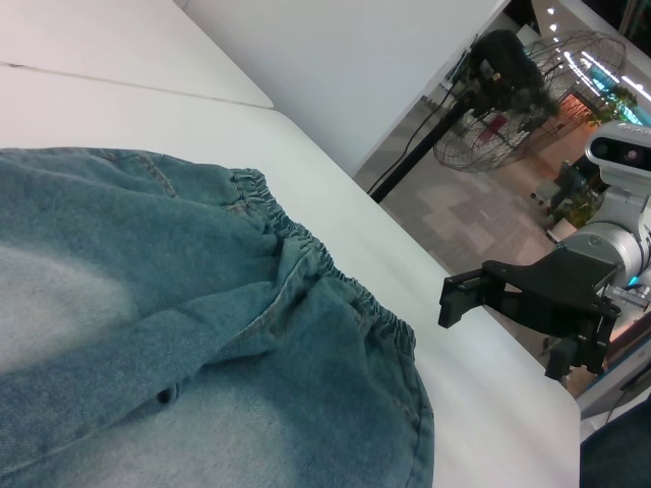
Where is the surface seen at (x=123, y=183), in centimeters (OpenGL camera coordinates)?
(-13.3, 4.3, -42.4)

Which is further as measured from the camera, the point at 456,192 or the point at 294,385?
the point at 456,192

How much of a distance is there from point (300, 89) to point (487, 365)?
1.623 ft

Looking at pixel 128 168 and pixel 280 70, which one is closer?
pixel 128 168

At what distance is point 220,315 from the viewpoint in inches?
13.53

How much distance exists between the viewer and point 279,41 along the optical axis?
93.6cm

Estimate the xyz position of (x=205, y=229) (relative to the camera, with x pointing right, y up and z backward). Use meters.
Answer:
(-0.081, 0.013, -0.448)

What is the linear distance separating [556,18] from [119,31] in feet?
20.61

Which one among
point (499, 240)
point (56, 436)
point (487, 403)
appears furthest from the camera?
point (499, 240)

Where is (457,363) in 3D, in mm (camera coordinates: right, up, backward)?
(138, -116, -618)

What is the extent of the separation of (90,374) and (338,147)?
2.313ft

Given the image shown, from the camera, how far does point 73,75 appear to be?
1.781 feet

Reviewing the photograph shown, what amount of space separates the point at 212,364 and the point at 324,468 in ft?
0.29

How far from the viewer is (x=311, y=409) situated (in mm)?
388

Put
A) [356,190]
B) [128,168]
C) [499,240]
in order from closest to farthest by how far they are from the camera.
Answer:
[128,168], [356,190], [499,240]

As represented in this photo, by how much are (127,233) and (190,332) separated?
106 millimetres

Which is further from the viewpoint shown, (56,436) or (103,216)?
(103,216)

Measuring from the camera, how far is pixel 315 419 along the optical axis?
383 mm

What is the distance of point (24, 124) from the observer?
43.5 cm

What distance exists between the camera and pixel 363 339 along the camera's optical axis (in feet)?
1.55

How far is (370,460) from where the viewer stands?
38.7 centimetres

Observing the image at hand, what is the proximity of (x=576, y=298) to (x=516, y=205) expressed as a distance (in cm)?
452.4

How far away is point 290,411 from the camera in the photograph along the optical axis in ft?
1.23
